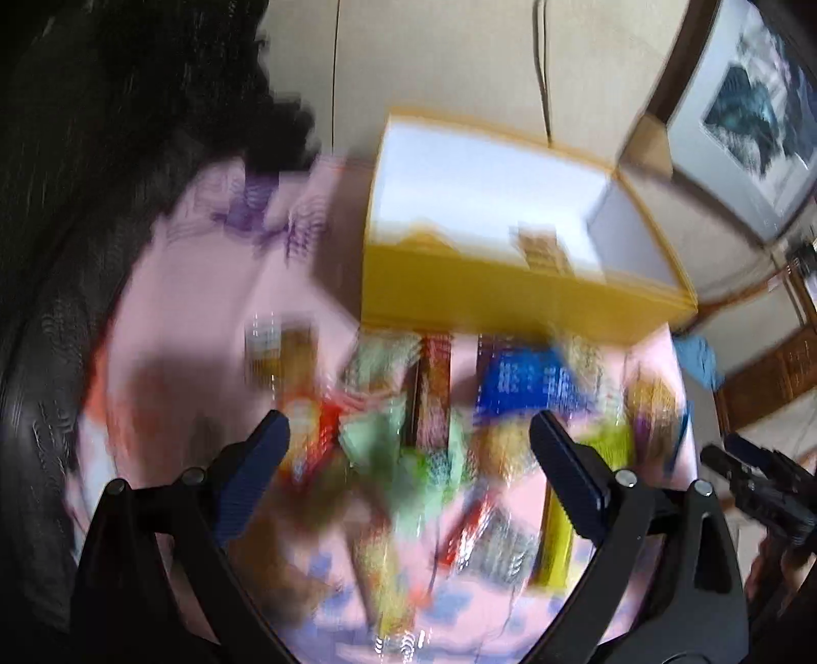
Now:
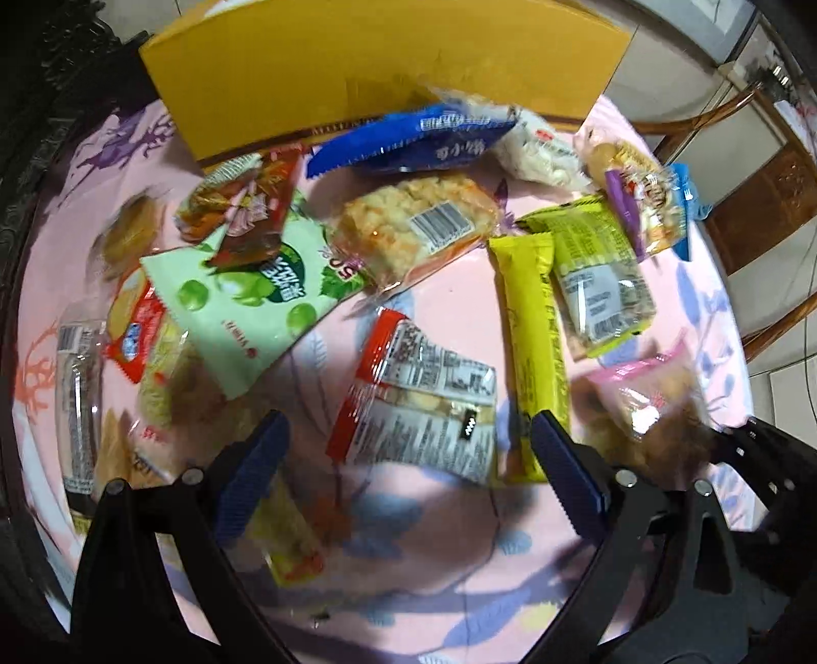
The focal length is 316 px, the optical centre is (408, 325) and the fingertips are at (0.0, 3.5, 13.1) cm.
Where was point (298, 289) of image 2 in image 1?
[447, 476]
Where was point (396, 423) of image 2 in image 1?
[483, 557]
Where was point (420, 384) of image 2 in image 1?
[501, 541]
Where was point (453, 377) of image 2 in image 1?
[519, 540]
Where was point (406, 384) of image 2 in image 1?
[494, 539]
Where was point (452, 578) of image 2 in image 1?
[475, 644]
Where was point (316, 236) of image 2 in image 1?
[459, 436]
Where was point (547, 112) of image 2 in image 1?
[614, 338]
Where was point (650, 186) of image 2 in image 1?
[661, 418]
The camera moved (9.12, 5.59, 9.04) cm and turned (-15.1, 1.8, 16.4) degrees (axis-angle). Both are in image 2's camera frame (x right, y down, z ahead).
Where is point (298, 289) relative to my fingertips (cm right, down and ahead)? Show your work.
Same point in image 1: (447, 476)
Lens distortion: too large to triangulate
Depth by eye ≈ 13.6 cm
Right of the camera ≈ -5.0 cm
Down from the camera ≈ -1.6 cm
From the fingertips = (right, down, depth) − fingertips = (-5.0, -1.6, 13.6) − (0.0, 3.5, 13.1) = (-5.0, -5.1, 0.5) cm
Between the fingers? no
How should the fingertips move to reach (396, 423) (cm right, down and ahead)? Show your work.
Same point in image 1: (483, 557)
Lens distortion: too large to triangulate
Depth by eye ≈ 12.4 cm
Right of the camera ≈ -0.5 cm
Down from the camera ≈ 4.0 cm
From the fingertips = (right, down, depth) − fingertips = (-0.5, 4.0, 12.4) − (0.0, 3.5, 13.1) = (-0.5, 0.5, -0.7) cm
Between the fingers? yes
